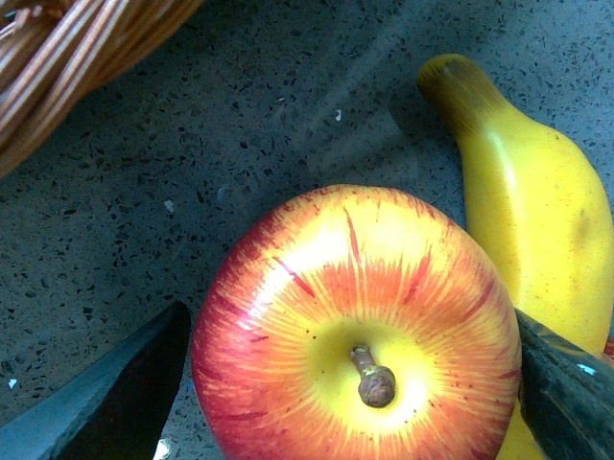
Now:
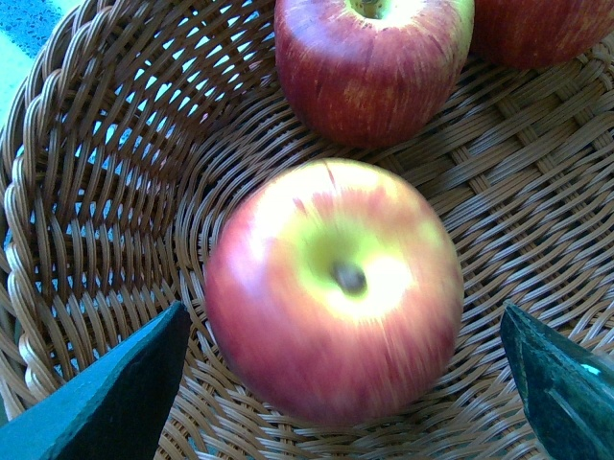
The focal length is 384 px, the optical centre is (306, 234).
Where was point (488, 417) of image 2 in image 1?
out of view
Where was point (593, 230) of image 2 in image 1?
out of view
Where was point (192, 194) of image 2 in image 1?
out of view
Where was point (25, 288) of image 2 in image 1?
out of view
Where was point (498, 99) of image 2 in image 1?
out of view
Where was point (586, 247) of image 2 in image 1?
out of view
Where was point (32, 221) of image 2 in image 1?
out of view
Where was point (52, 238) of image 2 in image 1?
out of view
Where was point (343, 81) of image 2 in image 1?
out of view
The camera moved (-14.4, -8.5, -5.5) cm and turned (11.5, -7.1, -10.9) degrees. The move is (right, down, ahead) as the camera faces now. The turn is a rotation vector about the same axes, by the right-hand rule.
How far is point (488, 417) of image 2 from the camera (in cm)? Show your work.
In image 1: out of view, so can't triangulate
Estimated depth ≈ 15.3 cm
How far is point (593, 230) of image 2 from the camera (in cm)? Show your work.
In image 1: out of view, so can't triangulate
Estimated depth ≈ 17.6 cm
